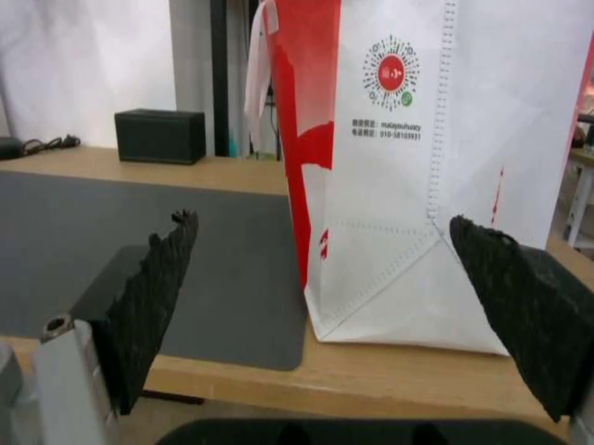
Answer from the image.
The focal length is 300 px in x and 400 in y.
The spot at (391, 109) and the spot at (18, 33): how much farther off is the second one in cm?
The spot at (18, 33) is farther by 63.0 cm.
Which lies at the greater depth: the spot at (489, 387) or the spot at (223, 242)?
That would be the spot at (223, 242).
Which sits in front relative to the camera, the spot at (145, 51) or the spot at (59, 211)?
Going with the spot at (59, 211).
